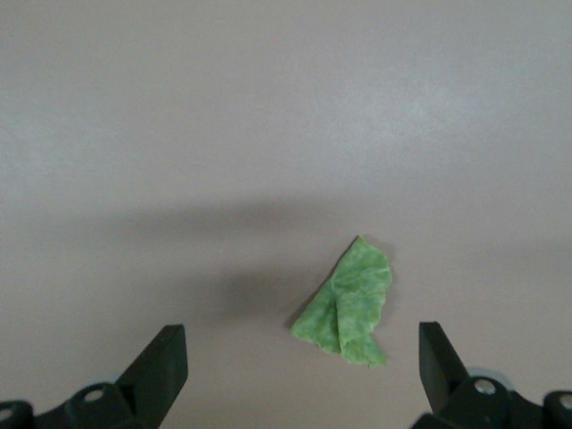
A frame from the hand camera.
**how far sideways is the lettuce near (348, 305) from the tool tip
(A) 30 mm to the left
(B) 30 mm to the right**
(B) 30 mm to the right

**if the hand moves 280 mm straight ahead, does it still fall short of the lettuce near (348, 305)
(A) No
(B) Yes**
(A) No

